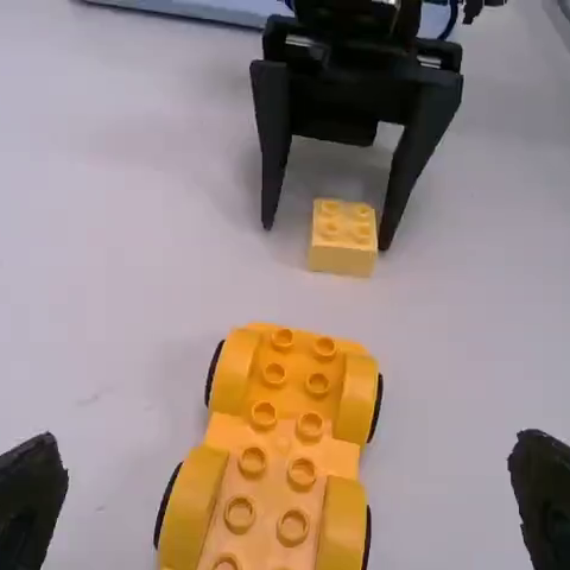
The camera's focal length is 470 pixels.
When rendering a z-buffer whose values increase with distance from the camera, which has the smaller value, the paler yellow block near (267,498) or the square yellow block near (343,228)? The paler yellow block.
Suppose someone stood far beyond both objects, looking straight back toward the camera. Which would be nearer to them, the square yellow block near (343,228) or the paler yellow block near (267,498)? The square yellow block.
